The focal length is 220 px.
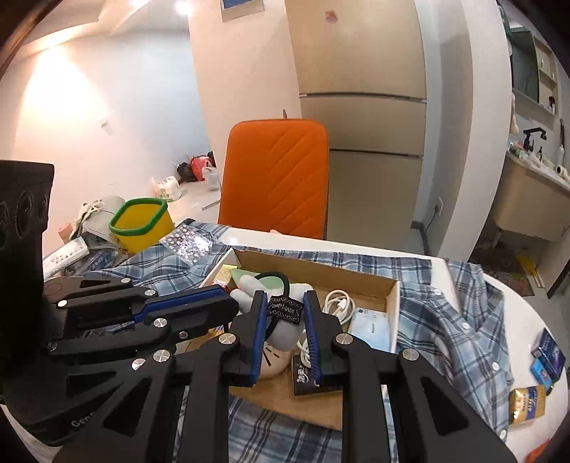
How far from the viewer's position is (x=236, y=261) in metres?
0.328

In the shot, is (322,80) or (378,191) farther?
(378,191)

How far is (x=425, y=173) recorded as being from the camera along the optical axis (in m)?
1.197

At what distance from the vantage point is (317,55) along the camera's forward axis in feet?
1.983

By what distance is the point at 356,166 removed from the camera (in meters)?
0.858

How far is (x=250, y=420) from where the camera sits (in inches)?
6.59

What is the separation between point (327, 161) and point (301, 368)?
0.424 metres

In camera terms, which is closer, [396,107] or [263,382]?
[263,382]

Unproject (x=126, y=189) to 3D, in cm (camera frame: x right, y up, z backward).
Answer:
(-185.4, 59.2, -201.7)

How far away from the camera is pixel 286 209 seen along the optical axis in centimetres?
58.9

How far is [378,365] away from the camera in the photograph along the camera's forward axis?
0.220ft

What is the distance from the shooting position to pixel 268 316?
12.0 cm

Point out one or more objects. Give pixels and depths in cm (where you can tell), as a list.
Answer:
- white cable (338, 303)
- yellow bin (141, 223)
- dark packet (306, 379): 18.4 cm
- cardboard box (360, 281): 26.5 cm
- orange chair (278, 182): 57.0 cm
- black patterned tag (285, 310): 12.0 cm

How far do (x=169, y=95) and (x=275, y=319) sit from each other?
3218mm

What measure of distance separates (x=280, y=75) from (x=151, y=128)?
77.56 inches

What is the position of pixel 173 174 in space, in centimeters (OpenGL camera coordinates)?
(-154.6, 91.4, -265.6)

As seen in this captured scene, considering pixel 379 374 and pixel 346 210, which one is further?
pixel 346 210

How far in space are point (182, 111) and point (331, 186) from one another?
2696 mm
